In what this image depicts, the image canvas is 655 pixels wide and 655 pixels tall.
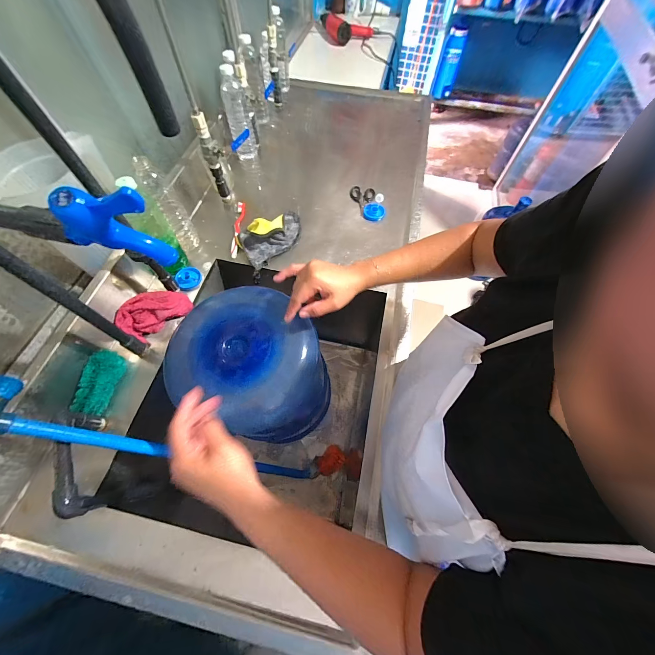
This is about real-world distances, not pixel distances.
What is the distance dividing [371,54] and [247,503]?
175.0 cm

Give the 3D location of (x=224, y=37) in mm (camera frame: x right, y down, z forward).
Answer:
(-330, -934, 885)

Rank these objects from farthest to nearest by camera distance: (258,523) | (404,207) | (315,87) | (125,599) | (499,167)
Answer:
(499,167)
(315,87)
(404,207)
(125,599)
(258,523)

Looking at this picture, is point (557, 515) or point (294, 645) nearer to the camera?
point (557, 515)

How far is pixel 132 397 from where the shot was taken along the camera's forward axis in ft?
1.819

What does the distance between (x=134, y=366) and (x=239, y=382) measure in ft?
0.998

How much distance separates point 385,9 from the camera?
1.366m

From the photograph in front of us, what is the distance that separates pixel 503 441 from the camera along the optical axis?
374 mm

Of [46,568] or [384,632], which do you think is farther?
[46,568]

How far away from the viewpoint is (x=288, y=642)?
1.258 ft

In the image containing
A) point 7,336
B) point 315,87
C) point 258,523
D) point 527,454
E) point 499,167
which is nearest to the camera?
point 258,523

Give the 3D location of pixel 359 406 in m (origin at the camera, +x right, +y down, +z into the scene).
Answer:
(0.101, 0.247, 0.865)

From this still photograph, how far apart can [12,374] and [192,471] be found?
1.761 feet

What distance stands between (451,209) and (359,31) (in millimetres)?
1186

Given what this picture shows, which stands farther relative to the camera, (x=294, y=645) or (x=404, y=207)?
(x=404, y=207)

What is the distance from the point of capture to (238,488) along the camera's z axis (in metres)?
0.264

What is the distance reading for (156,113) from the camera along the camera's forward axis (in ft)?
0.822

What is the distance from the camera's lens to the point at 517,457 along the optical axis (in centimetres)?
36.0

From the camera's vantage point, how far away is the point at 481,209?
208.6 centimetres

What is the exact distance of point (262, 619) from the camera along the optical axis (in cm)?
39.1

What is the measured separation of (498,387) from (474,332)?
169mm

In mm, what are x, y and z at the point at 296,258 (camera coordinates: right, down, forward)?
(-76, -169, 676)

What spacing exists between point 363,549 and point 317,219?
69.9cm
